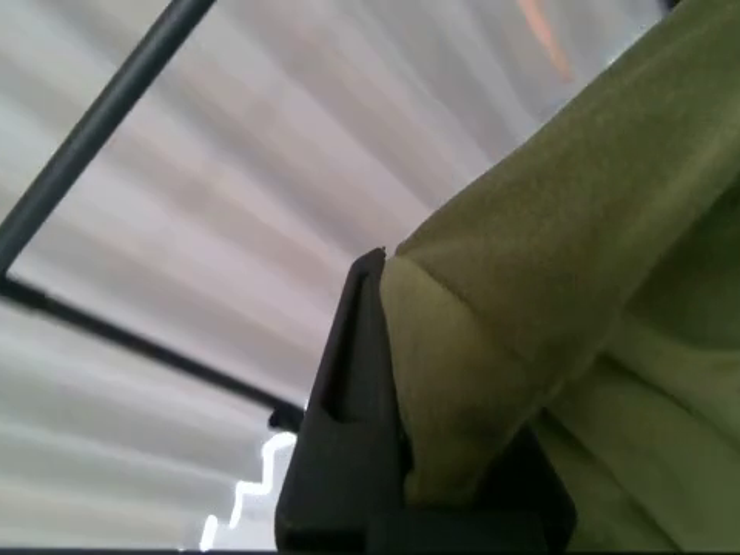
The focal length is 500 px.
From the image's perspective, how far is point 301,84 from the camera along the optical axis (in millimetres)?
1066

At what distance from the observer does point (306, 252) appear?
129.1cm

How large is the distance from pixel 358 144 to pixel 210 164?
1.155 feet

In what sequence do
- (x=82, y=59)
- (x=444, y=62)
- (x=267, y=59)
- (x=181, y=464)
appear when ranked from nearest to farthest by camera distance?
(x=82, y=59)
(x=267, y=59)
(x=444, y=62)
(x=181, y=464)

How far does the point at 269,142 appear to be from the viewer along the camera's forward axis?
1.099 metres

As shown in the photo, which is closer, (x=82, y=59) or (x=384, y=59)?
(x=82, y=59)

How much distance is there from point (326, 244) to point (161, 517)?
1.010 m

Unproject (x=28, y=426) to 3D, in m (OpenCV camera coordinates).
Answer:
(-0.843, 0.368, 1.184)

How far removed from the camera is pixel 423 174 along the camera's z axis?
132.6cm

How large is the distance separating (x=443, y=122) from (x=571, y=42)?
0.423 meters

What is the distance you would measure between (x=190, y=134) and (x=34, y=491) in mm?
1037

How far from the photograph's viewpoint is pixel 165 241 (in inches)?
43.65

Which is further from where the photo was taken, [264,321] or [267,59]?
[264,321]

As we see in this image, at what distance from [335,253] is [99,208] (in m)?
0.571

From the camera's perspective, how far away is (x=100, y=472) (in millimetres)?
1342

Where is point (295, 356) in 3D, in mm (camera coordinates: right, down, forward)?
(-218, 233, 1450)

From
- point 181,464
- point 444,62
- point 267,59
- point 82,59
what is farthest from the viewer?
point 181,464

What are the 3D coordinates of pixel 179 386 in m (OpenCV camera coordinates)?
(-0.502, 0.287, 1.290)

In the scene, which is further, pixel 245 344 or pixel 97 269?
pixel 245 344

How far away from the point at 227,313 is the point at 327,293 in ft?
0.909

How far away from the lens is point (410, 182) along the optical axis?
1317mm

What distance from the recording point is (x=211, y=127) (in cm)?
102.7

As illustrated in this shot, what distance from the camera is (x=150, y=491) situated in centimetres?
144.4
